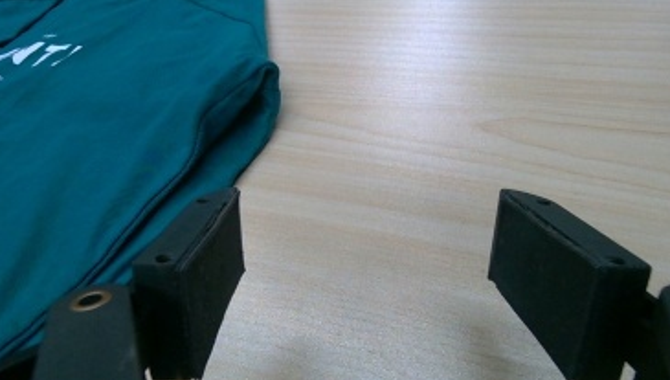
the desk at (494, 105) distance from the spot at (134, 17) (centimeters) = 24
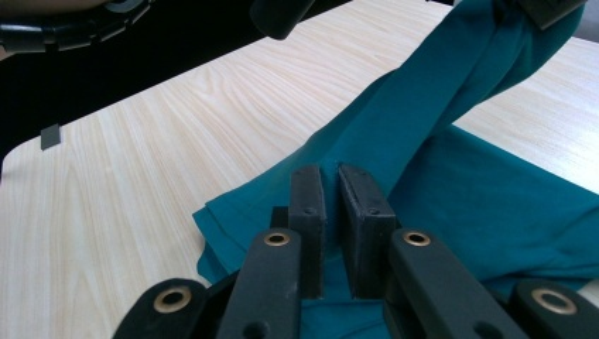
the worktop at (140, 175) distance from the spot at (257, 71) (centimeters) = 19
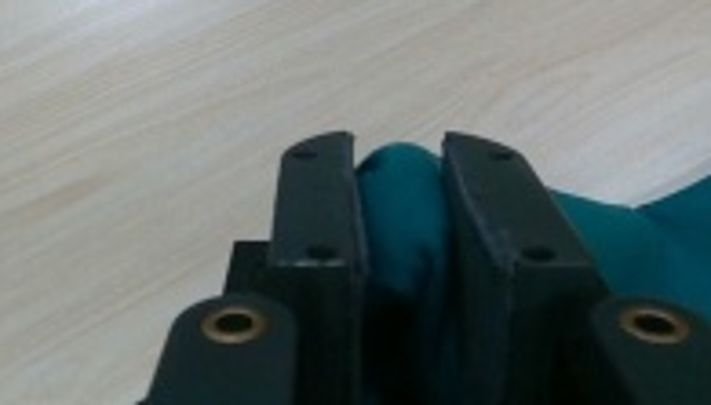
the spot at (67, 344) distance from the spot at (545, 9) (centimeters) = 21
